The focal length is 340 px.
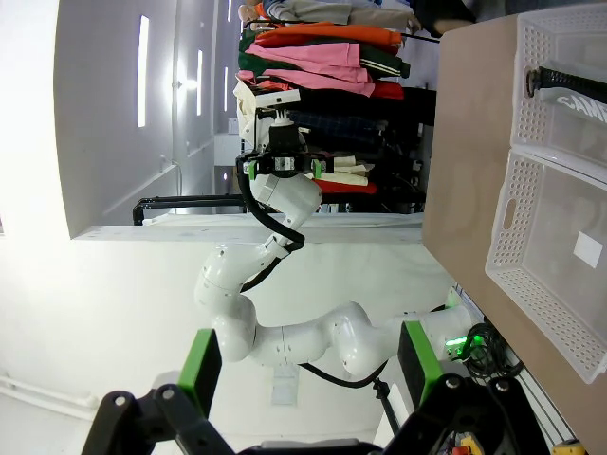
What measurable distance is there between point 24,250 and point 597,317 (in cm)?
269.4

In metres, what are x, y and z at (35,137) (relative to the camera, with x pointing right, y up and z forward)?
(-1.631, 0.574, 1.573)

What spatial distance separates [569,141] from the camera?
38.9 centimetres

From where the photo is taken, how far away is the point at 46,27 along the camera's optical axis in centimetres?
135.2

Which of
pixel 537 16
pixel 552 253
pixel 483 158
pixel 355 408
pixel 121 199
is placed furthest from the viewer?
pixel 121 199

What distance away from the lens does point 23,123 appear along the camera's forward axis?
60.30 inches

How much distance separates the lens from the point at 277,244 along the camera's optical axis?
28.11 inches

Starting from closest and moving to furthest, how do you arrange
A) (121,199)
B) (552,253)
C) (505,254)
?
(552,253)
(505,254)
(121,199)

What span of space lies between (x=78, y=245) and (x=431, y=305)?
2.24m

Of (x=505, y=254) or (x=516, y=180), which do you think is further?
(x=505, y=254)

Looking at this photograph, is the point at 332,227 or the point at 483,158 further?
the point at 332,227

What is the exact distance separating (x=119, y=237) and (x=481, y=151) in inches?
75.36

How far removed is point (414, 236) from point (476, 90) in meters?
1.44

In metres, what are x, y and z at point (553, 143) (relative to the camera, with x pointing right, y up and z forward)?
(0.385, 0.138, 0.425)

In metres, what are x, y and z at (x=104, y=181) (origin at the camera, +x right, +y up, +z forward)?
(-1.506, 0.385, 2.275)

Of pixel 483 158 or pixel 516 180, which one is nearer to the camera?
pixel 516 180

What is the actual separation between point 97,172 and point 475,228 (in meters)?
2.42

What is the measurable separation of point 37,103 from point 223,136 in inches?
158.73

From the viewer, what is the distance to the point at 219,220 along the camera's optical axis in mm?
2114

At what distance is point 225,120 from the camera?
5.51 metres

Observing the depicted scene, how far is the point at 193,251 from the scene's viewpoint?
1827 millimetres

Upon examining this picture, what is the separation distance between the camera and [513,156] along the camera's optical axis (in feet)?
1.48

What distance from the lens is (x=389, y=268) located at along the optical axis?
1.96m
